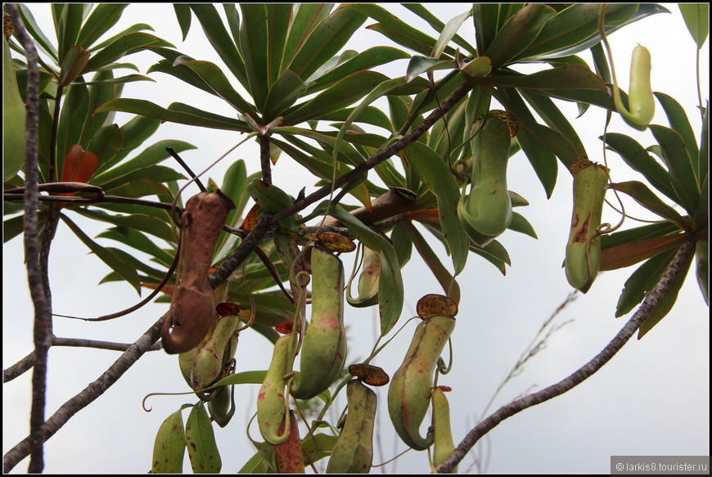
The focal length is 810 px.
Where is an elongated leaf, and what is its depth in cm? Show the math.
Position in the image: (175, 114)
Edges: (101, 105), (249, 128)
Apparent span = √((249 - 101)² + (128 - 105)²) = 150 px
Physical span ≈ 15.2 cm
Depth = focal length × physical span / apparent span = 810 × 15.2 / 150 = 82.1 cm
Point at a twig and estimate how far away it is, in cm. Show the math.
Position in the image: (581, 371)
Edges: (439, 471), (694, 248)
Apparent span = √((694 - 439)² + (471 - 248)²) = 339 px
Physical span ≈ 29.6 cm
Depth = focal length × physical span / apparent span = 810 × 29.6 / 339 = 70.7 cm
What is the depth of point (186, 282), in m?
0.647
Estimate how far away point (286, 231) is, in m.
0.804
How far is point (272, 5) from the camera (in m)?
0.800
